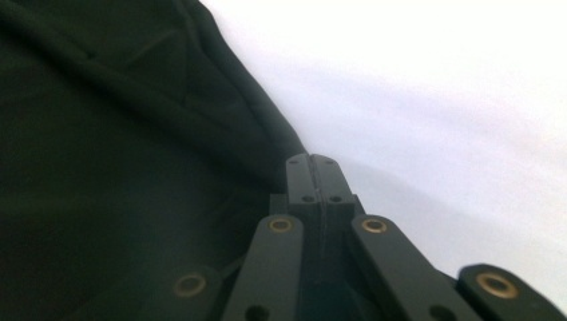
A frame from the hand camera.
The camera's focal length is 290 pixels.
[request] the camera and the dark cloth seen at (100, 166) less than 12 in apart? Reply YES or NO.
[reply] YES
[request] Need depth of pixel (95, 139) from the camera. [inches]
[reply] 6.7 in
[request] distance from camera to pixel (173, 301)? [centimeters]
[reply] 5.1 cm
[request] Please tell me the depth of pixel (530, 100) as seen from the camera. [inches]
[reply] 6.0 in
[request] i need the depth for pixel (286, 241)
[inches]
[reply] 2.6 in
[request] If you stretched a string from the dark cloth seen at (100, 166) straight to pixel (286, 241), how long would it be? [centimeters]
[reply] 14.4 cm
